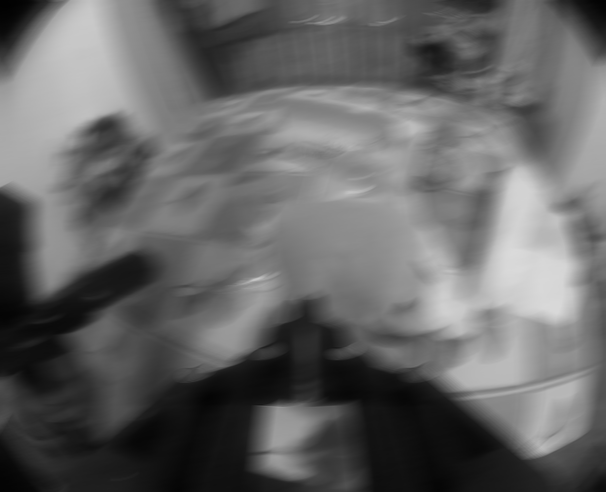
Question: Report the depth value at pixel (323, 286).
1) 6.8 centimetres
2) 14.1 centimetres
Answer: 2

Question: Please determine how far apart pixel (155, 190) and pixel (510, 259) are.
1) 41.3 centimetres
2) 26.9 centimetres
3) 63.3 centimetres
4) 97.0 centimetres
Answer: 1

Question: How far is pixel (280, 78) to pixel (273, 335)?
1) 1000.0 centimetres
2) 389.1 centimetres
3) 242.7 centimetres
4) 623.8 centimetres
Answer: 3

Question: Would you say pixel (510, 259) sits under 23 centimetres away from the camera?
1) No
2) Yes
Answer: 2

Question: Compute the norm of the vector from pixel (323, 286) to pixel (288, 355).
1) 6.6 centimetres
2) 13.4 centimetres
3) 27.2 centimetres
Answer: 1

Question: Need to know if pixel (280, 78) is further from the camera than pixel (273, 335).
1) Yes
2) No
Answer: 1

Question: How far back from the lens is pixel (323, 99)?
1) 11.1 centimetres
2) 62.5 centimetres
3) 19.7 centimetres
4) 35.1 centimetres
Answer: 3

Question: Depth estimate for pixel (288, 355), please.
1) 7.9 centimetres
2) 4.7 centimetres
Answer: 1

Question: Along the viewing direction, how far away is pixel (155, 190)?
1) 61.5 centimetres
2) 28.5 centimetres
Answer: 2

